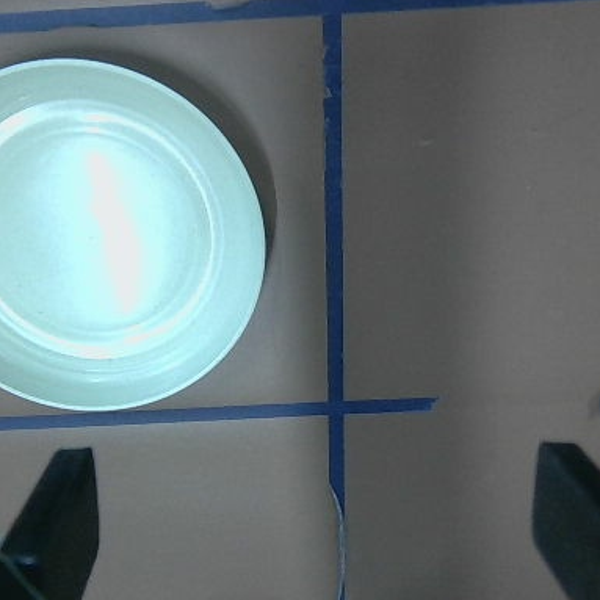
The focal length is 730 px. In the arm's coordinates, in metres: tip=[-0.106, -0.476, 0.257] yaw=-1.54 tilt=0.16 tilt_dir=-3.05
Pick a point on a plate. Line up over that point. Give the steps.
Plate: at (80, 223)
Going straight down, the gripper lands at: (286, 184)
Offset right in the picture ≈ -0.115 m
Offset up in the picture ≈ -0.018 m
Picture right, in the arm's axes = (cos(yaw), sin(yaw)) = (cos(-1.54), sin(-1.54)) = (0.031, -1.000)
Picture up, in the arm's axes = (-sin(yaw), cos(yaw)) = (1.000, 0.031)
Move = offset right × picture right + offset up × picture up = -0.115 × (0.031, -1.000) + (-0.018) × (1.000, 0.031) = (-0.022, 0.114) m
Goal = tip + move = (-0.106, -0.476) + (-0.022, 0.114) = (-0.128, -0.362) m
Length of the move = √((-0.022)² + 0.114²) = 0.116 m
Already lined up (within 0.02 m)? 0.116 ≥ 0.02, so no
